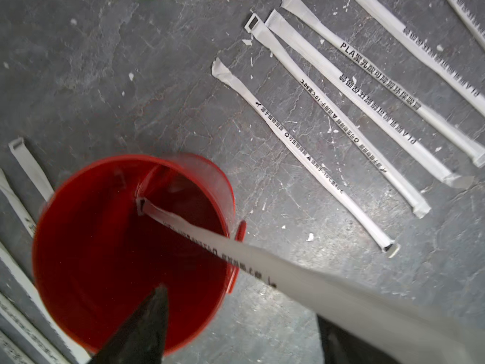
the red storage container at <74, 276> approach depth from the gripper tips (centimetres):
3.2
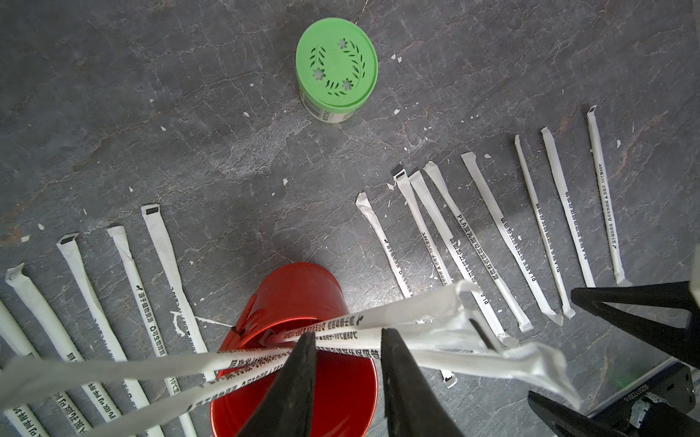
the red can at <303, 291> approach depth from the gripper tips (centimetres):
7.0
